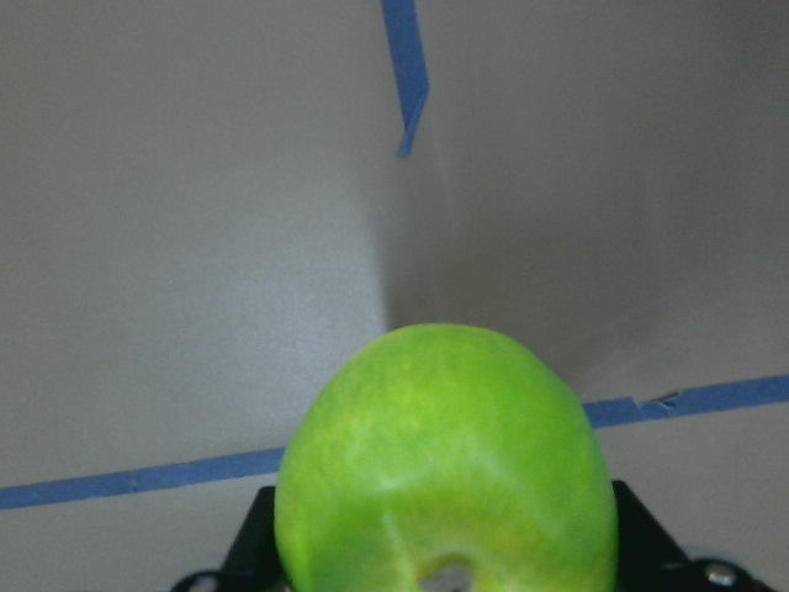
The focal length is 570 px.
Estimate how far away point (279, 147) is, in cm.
18.7
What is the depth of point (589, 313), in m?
0.189
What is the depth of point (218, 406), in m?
0.214
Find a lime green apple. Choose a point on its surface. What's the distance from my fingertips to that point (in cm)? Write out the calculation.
Where the fingertips would meet: pixel (439, 502), depth: about 16.0 cm
Lime green apple: pixel (441, 469), depth: about 10.6 cm
Ahead = object depth - fingertip depth = 10.6 - 16.0 = -5.4 cm
Right of the fingertips: about -0.3 cm
Down from the fingertips: about -2.6 cm
Straight-line distance = sqrt(ahead^2 + right^2 + down^2) = sqrt((-5.4)^2 + (-0.3)^2 + (-2.6)^2) = 6.0 cm
